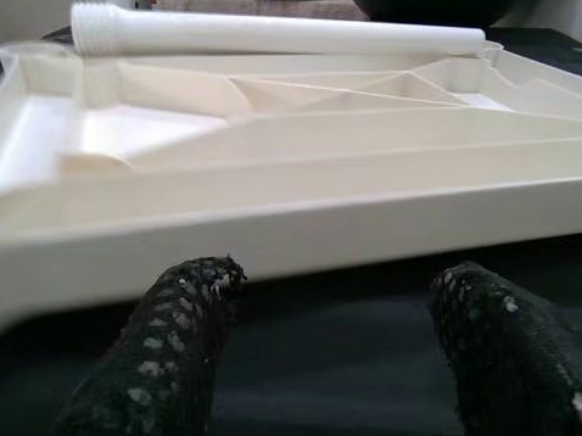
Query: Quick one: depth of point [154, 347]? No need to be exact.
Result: approx. 7 cm
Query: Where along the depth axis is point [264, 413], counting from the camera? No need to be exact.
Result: approx. 15 cm
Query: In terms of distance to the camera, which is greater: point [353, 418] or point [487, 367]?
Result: point [353, 418]
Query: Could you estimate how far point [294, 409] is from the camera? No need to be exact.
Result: approx. 16 cm
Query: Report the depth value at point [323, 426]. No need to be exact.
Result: approx. 15 cm
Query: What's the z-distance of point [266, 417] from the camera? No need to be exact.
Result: approx. 15 cm
